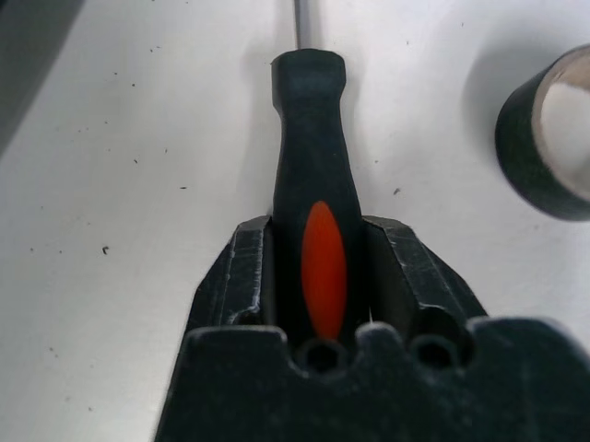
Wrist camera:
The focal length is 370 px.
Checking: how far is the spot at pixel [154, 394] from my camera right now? 9.7 cm
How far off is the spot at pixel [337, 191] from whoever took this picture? 10.0 cm
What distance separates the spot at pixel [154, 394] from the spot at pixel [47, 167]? 7.2 cm
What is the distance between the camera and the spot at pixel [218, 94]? 11.0 cm
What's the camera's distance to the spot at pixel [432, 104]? 11.3 cm
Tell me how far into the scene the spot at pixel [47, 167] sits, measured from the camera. 10.5 cm
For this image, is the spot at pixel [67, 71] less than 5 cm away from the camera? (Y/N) N
